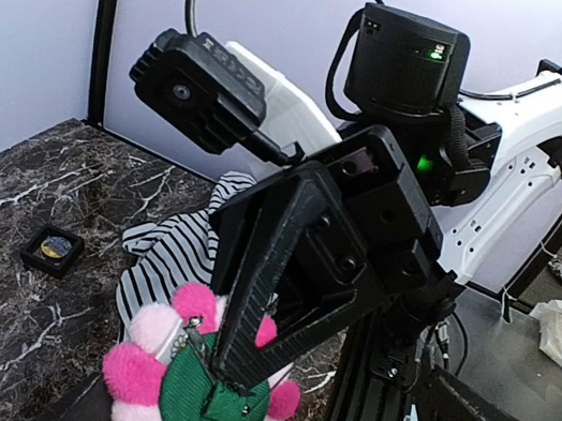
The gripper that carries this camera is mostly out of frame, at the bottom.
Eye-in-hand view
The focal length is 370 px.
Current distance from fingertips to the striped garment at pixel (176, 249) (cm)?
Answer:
40.3
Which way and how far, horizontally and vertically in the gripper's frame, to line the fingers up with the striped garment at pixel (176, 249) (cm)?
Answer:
left by 10.6, down by 16.5
